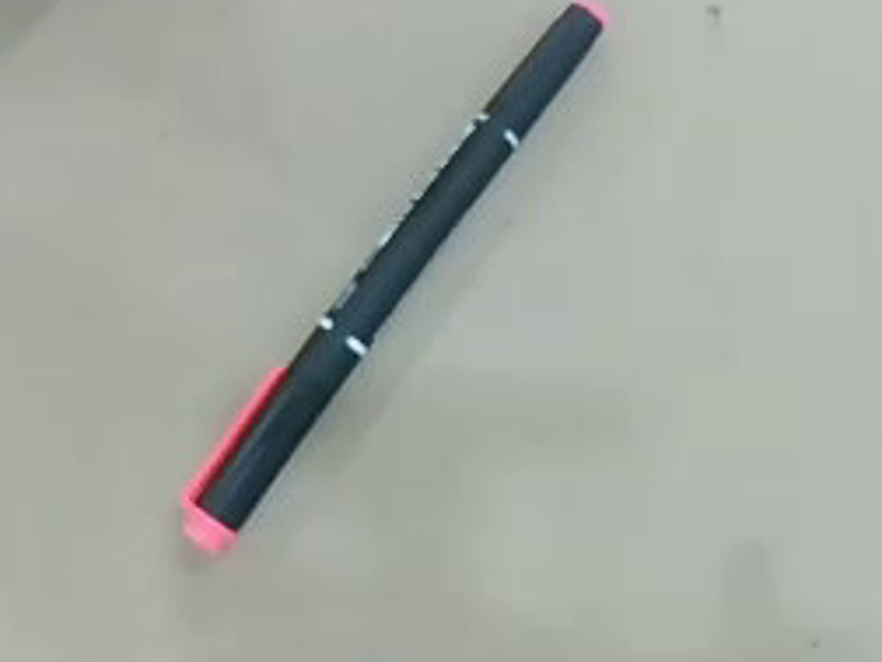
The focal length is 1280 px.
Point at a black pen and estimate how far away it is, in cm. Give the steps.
Pixel: (288, 401)
Endpoints: (191, 539), (578, 6)
Size in pixels = √((578 - 191)² + (539 - 6)²) = 659 px
Real size ≈ 13.0 cm
Depth = focal length · real size / size in pixels = 1280 · 13.0 / 659 = 25.3 cm
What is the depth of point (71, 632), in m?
0.23
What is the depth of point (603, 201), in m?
0.26
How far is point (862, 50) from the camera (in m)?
0.27
